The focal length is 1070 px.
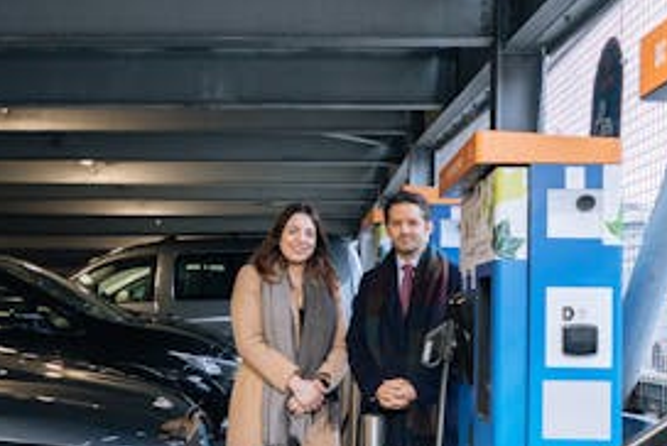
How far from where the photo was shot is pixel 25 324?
23.9ft

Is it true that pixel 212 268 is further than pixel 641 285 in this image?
Yes

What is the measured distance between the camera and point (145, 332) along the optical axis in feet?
24.6

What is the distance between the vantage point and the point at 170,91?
7.96 metres

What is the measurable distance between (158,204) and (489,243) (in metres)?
12.9

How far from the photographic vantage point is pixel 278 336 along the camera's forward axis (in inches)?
168

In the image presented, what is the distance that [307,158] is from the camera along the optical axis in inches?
442

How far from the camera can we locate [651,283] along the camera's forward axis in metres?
4.11

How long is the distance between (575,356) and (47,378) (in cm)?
175

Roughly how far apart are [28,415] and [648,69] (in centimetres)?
201

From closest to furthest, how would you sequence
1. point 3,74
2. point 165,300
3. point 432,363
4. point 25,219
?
point 432,363
point 3,74
point 165,300
point 25,219

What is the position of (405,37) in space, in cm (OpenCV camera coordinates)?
(40, -102, 612)

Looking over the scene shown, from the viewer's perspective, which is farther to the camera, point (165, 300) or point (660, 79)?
point (165, 300)

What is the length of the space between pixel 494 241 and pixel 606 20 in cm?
217

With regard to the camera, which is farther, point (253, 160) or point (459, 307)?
point (253, 160)

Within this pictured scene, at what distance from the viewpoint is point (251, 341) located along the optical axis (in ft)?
13.8

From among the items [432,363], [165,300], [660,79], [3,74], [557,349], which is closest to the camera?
[660,79]

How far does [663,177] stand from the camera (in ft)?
13.0

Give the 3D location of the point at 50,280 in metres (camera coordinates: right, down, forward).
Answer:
(-2.05, 0.42, 7.69)

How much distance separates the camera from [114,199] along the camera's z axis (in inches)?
589

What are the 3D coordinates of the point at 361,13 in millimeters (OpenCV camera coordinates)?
(153, -1157, 6119)

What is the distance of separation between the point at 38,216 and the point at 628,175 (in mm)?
13578

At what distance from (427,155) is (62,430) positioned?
279 inches
